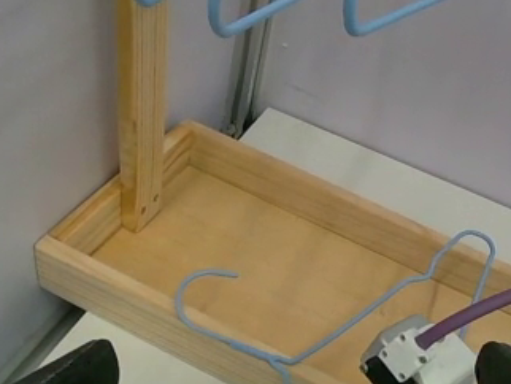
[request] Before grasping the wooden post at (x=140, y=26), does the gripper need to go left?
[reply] Yes
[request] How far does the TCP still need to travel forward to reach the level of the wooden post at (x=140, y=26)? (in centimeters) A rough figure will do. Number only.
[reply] 34
